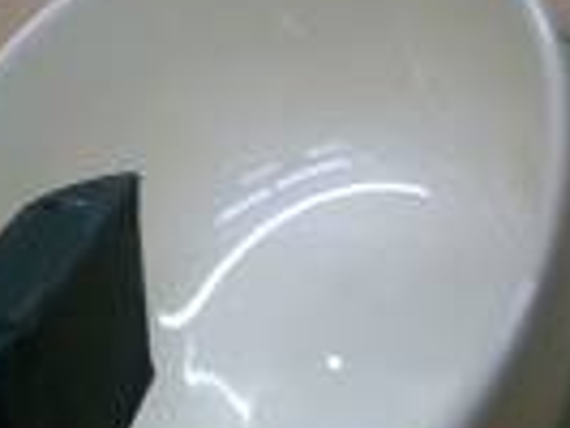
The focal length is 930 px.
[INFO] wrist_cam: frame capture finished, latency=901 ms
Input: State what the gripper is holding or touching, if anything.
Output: No held object is visible, and it's unclear whether the dark finger is touching the bowl behind it.
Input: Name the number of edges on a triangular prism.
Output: Nine edges
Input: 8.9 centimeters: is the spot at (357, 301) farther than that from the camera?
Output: yes
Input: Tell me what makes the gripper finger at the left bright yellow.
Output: It isn't yellow; it's dark, nearly black.
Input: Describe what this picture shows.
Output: A blurry close-up looks into a glossy, pale bowl with bright light reflections inside, with a dark gripper finger at the left edge.
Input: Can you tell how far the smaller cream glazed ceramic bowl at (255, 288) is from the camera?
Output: 19.7 centimeters
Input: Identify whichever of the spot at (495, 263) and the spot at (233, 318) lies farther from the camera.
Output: the spot at (233, 318)
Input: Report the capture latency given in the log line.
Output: 901 ms
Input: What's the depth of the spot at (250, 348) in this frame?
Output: 19.1 centimeters
